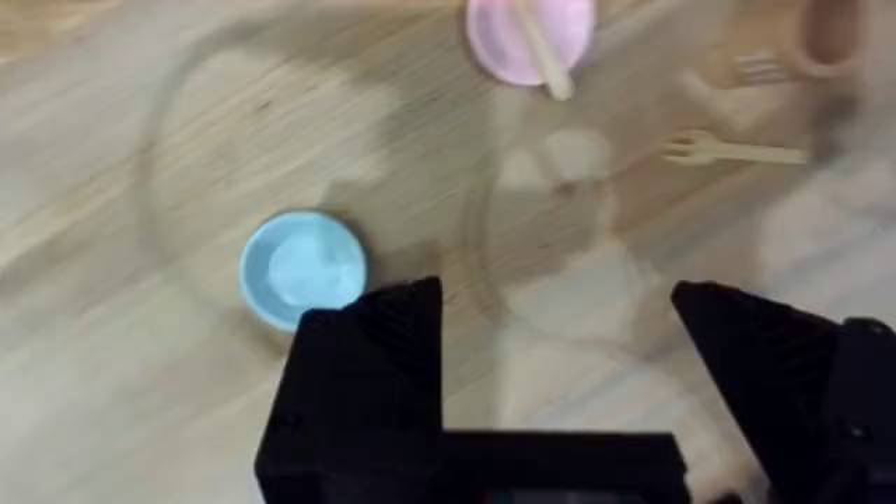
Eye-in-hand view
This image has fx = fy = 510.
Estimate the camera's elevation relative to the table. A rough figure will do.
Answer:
roughly 339 mm
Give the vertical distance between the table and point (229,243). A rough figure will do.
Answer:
roughly 0 mm
